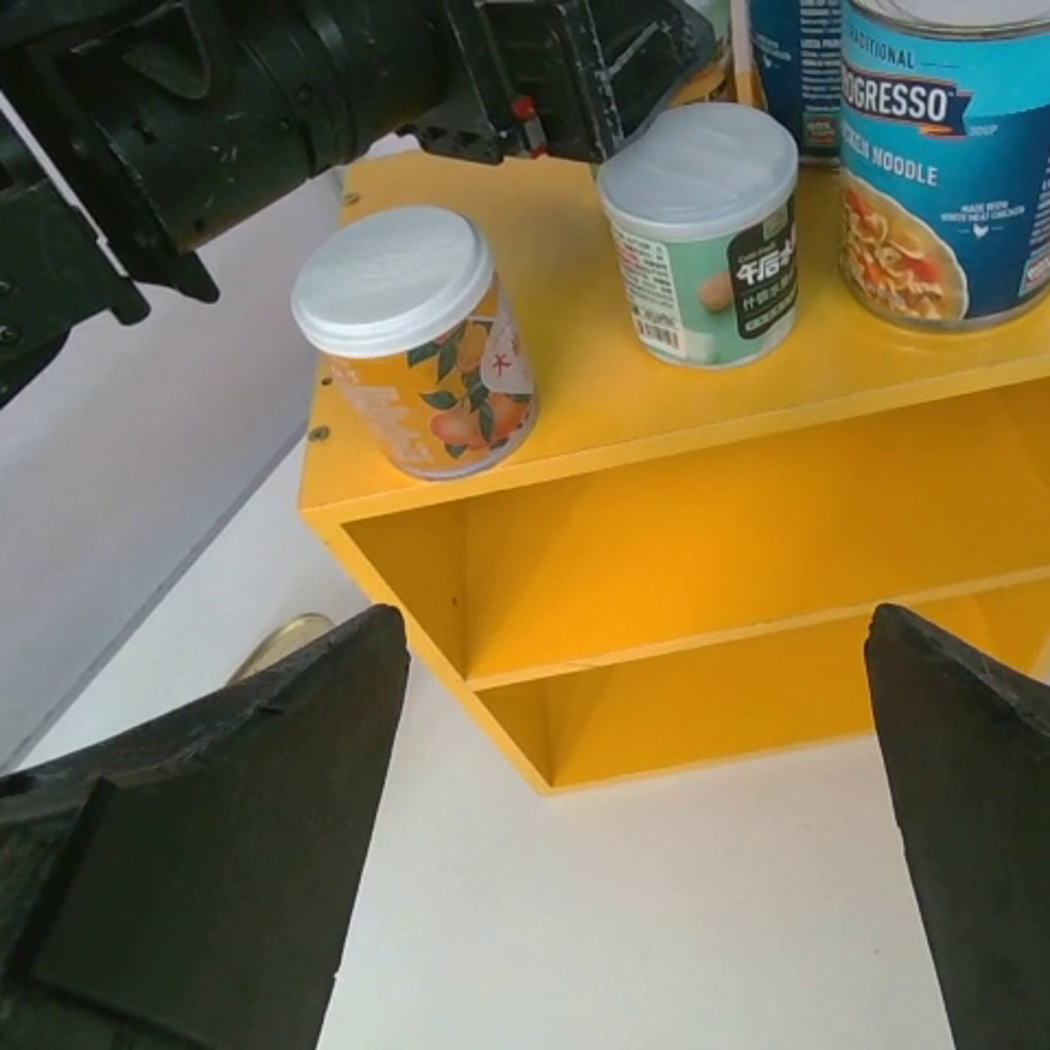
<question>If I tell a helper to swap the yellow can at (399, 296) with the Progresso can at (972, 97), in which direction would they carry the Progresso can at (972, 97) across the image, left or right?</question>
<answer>left</answer>
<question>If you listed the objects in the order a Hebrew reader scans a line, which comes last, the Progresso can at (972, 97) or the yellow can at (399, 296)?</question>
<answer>the yellow can</answer>
